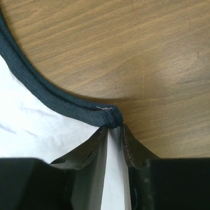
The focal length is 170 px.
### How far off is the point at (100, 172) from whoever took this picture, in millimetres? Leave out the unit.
96

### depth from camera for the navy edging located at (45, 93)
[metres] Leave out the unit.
0.184

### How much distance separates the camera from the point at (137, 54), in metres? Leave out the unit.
0.161

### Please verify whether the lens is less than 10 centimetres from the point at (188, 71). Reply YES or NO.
NO

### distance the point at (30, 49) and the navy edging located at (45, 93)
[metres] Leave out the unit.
0.048

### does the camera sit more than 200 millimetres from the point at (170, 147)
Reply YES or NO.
NO

